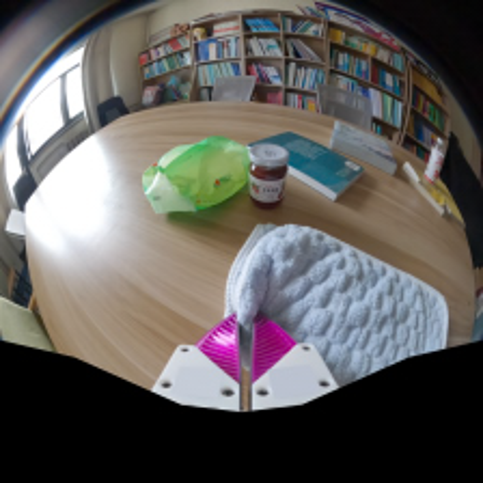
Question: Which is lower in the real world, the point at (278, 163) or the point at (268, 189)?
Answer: the point at (268, 189)

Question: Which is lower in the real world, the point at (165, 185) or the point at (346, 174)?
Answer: the point at (346, 174)

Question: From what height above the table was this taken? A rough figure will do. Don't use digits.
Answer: twenty-one centimetres

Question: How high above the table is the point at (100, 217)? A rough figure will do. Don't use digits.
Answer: zero centimetres

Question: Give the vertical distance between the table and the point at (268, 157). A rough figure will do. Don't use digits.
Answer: nine centimetres

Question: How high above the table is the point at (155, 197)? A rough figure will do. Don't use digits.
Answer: five centimetres

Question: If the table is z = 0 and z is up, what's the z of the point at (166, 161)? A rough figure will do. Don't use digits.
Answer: nine centimetres

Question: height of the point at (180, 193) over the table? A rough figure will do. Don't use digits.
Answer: six centimetres

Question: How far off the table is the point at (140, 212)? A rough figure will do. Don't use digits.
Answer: zero centimetres

